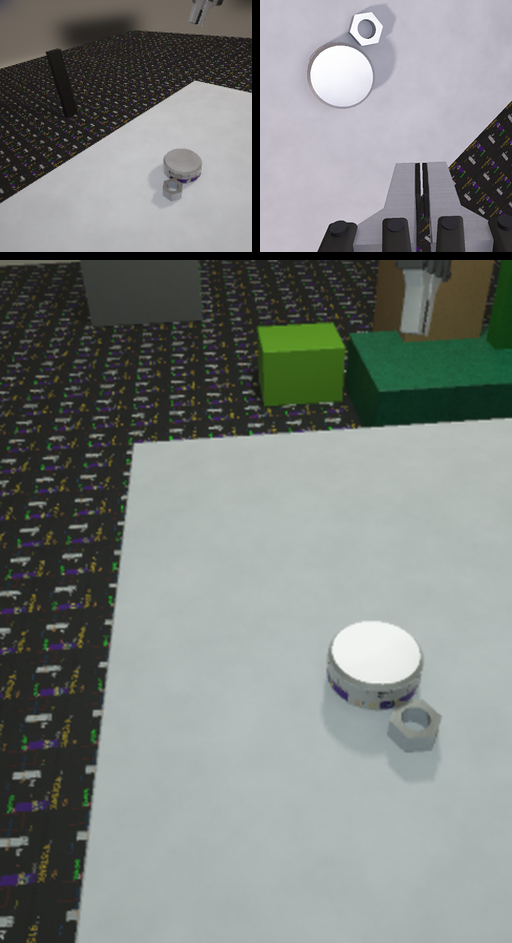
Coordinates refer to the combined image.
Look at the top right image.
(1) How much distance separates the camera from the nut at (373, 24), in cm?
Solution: 37.5 cm or so.
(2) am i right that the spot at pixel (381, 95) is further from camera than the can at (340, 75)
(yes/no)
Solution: Yes
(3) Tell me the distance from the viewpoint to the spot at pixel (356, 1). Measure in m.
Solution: Roughly 0.376 m from the viewpoint.
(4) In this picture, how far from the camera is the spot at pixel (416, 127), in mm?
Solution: Roughly 451 mm from the viewpoint.
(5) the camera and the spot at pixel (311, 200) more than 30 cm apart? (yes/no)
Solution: Yes
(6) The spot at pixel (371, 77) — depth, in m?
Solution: I'd estimate 0.373 m.
